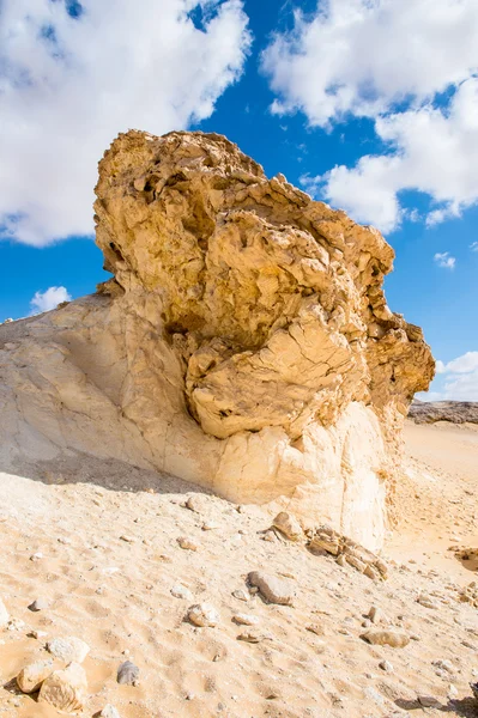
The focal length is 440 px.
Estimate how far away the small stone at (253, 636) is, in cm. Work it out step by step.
Edge pixels: (239, 633), (267, 638)
Physical size: about 24.3 cm
Apparent size = sqrt((267 - 239)^2 + (638 - 633)^2) = 28 px
Depth = focal length * physical size / apparent size = 440 * 24.3 / 28 = 381.9 cm
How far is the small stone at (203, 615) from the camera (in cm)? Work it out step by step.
Edge pixels: (185, 615), (217, 615)
Physical size: about 28.1 cm
Apparent size = 217 - 185 = 32 px
Depth = focal length * physical size / apparent size = 440 * 28.1 / 32 = 386.4 cm
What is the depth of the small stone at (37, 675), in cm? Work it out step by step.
Edge pixels: (50, 659), (23, 693)
Physical size: about 26.0 cm
Apparent size = sqrt((50 - 23)^2 + (693 - 659)^2) = 43 px
Depth = focal length * physical size / apparent size = 440 * 26.0 / 43 = 266.0 cm
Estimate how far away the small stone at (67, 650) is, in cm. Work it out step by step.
Edge pixels: (45, 649), (89, 649)
Physical size: about 30.3 cm
Apparent size = 89 - 45 = 44 px
Depth = focal length * physical size / apparent size = 440 * 30.3 / 44 = 303.0 cm
